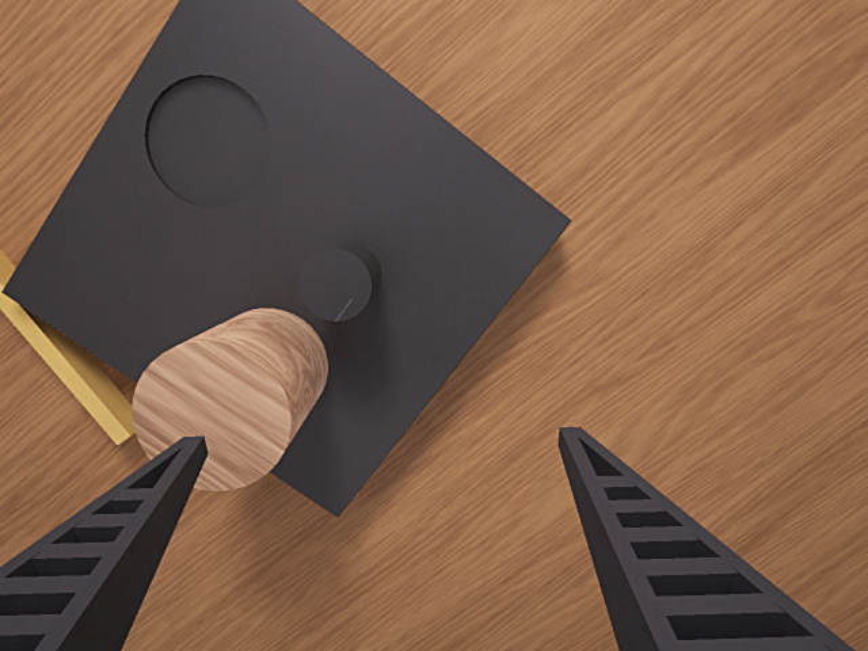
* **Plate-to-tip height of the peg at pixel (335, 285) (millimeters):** 42 mm
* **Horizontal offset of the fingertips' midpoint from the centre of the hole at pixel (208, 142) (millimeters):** 117 mm
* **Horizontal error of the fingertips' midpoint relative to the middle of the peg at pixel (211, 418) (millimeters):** 67 mm
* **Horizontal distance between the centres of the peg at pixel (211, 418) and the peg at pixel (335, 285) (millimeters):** 58 mm
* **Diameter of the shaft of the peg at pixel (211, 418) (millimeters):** 54 mm
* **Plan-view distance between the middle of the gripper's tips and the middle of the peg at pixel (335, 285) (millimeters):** 35 mm
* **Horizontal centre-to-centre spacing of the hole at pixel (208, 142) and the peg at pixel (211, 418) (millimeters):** 101 mm
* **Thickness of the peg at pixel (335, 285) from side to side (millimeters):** 27 mm
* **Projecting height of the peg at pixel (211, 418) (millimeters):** 68 mm
